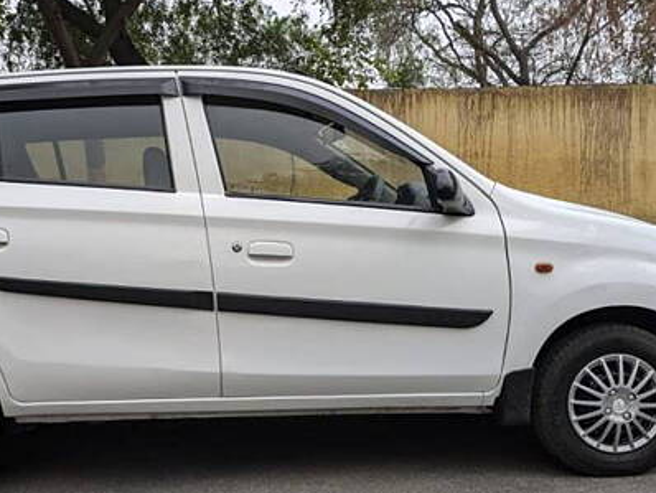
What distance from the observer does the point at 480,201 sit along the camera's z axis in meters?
4.28

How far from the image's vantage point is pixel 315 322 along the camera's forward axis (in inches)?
162

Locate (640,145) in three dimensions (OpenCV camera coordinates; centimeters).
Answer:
(463, -149, 1461)

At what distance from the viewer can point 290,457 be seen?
15.4 feet

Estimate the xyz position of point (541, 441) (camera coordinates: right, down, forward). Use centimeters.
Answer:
(96, 87, 433)

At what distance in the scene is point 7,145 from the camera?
412 cm

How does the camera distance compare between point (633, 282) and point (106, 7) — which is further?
point (106, 7)

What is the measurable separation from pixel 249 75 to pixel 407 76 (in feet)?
61.3

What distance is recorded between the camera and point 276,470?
4478 mm

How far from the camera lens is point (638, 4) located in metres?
17.8

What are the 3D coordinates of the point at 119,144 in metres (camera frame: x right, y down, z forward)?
(-0.92, -0.45, 4.18)

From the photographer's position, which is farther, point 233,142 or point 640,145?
point 640,145

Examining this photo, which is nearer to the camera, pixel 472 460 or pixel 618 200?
pixel 472 460

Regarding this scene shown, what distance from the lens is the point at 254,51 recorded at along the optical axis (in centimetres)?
1541

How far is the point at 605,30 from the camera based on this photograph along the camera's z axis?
61.8ft

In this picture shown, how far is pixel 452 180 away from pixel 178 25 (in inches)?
478

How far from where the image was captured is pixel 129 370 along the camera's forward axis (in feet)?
13.3

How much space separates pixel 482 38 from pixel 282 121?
18.5m

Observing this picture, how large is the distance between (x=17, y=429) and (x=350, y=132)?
6.81ft

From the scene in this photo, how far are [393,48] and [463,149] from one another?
7.82 meters

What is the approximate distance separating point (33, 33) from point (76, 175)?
1255cm
